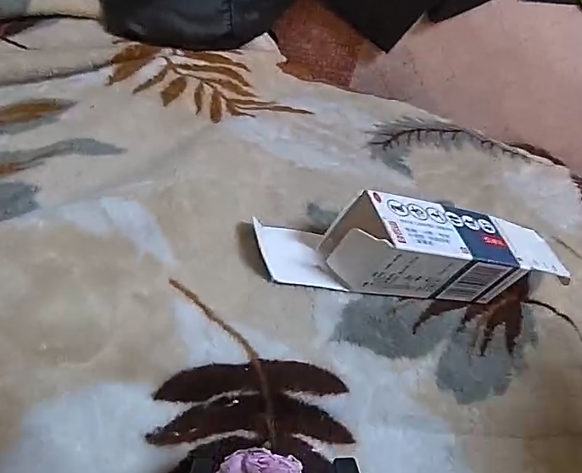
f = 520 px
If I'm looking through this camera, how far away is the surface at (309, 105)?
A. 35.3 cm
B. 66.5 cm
A
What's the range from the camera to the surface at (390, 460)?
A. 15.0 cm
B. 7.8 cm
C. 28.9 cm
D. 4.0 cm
A
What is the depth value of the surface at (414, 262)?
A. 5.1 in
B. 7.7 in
B
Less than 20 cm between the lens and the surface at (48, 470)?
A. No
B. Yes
B
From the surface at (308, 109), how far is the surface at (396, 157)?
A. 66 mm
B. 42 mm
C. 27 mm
A
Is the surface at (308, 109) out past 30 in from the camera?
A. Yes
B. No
B
